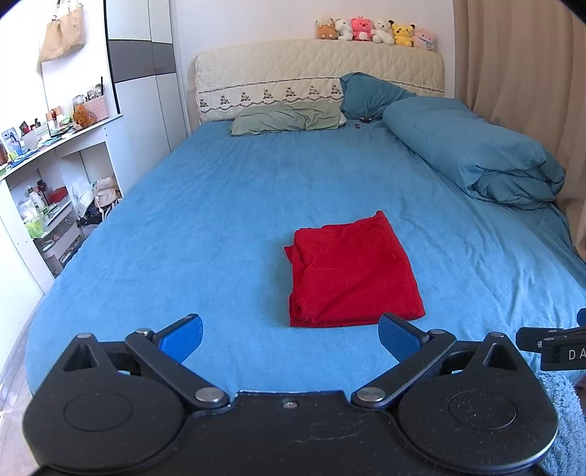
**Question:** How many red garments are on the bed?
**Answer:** There is one red garment on the bed.

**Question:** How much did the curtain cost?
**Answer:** I can't tell the curtain's price from the photo.

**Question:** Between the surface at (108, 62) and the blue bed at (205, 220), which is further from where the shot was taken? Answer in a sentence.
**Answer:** Seen from the camera, of the blue bed at (205, 220) and the surface at (108, 62) the further one is the surface at (108, 62).

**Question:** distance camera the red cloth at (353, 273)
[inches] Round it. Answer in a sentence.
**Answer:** In this image, the depth of the red cloth at (353, 273) is roughly 19 in.

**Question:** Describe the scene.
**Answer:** A large bed with a blue sheet fills most of the view, with a folded red garment lying near its middle. Pillows and a bunched blue cover are at the far end, with a row of plush toys behind the headboard. A white desk with assorted items stands on the left, a beige curtain hangs on the right, and black gripper parts show at the bottom.

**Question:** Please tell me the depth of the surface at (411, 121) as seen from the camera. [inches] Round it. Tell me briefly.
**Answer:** The surface at (411, 121) sits 43 in from the camera.

